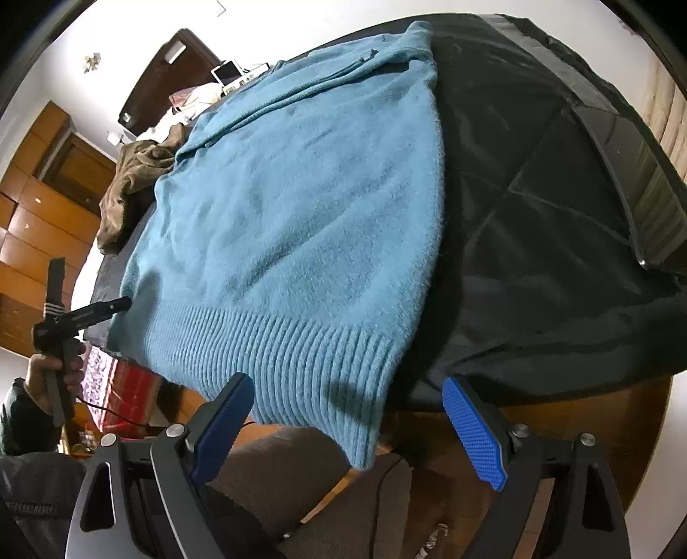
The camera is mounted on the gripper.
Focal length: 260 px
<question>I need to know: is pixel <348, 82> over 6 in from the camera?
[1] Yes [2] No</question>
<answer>1</answer>
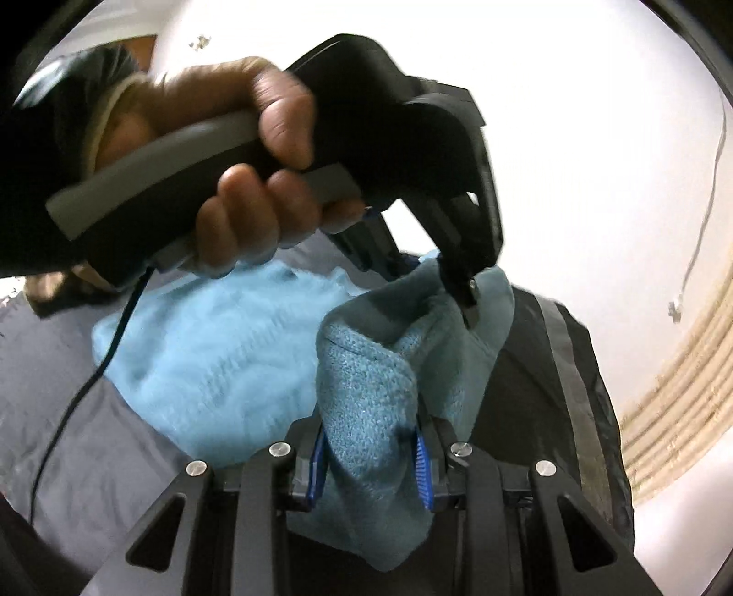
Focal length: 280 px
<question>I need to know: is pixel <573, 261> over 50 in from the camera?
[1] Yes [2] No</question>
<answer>2</answer>
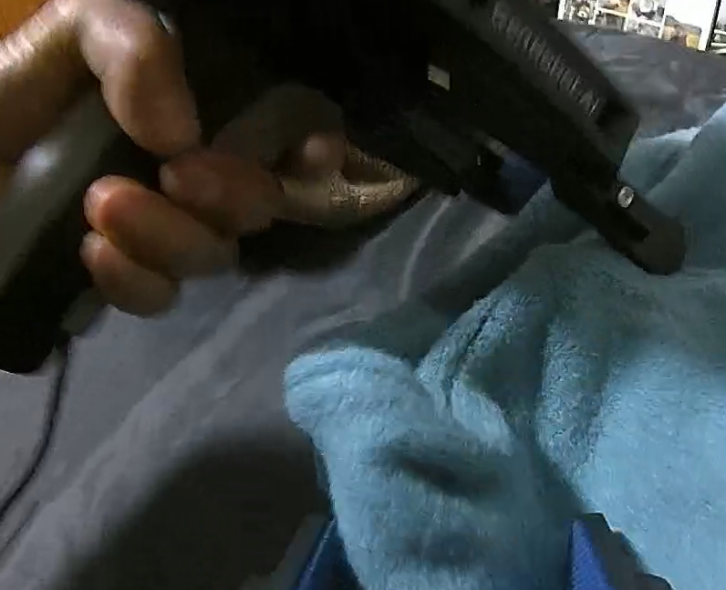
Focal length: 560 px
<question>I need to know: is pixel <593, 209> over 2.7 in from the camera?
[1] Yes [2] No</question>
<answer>1</answer>
